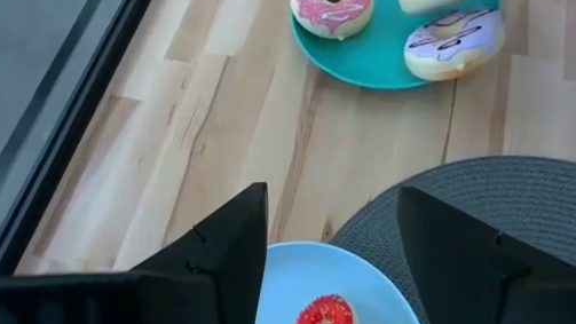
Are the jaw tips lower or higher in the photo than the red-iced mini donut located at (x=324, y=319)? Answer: higher
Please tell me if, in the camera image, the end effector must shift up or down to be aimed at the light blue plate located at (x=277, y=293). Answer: down
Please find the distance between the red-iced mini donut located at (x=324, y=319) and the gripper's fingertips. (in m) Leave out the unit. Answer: 0.186
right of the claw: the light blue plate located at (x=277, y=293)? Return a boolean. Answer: false
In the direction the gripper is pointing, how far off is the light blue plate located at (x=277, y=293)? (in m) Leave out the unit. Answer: 0.135
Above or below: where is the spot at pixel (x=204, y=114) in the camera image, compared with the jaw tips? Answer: above
